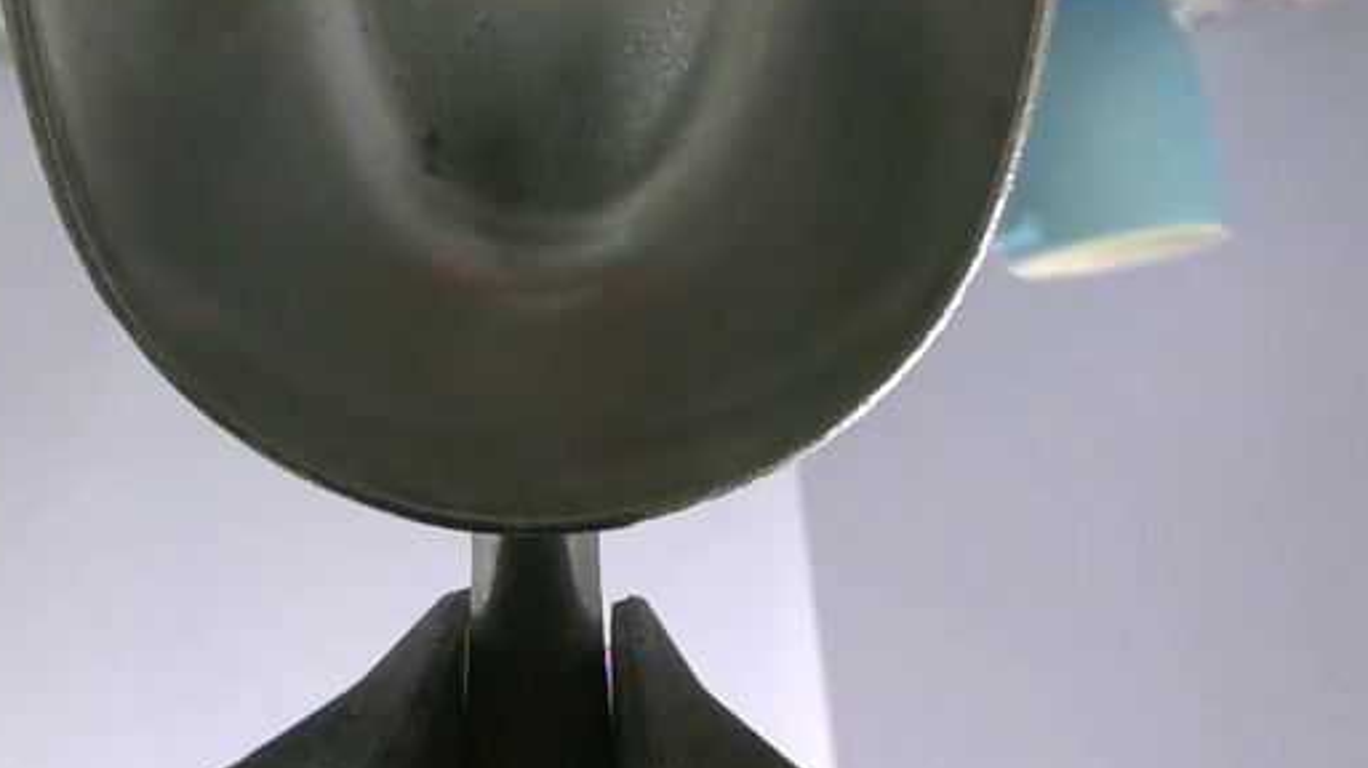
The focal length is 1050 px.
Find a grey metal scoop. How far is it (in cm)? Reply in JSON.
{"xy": [526, 180], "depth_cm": 11.4}
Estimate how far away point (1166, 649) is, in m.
0.50
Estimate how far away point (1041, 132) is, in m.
0.42
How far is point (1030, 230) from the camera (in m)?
0.42
